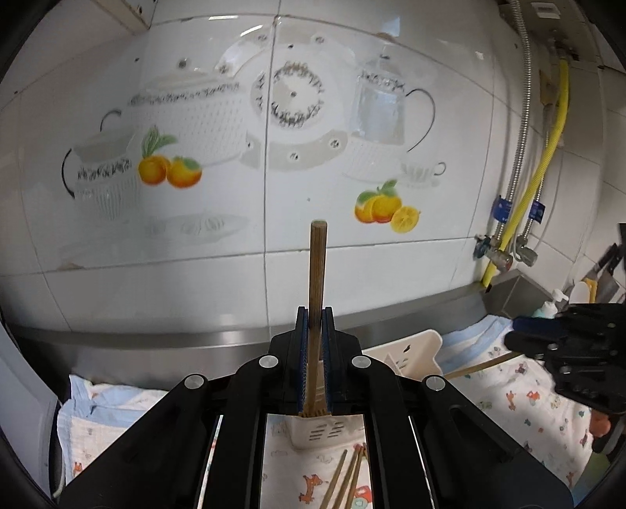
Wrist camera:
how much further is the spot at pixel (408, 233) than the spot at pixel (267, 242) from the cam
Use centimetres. Around 5.6 centimetres
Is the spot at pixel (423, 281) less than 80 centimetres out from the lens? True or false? True
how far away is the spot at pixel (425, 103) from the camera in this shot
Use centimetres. Around 22.4 centimetres
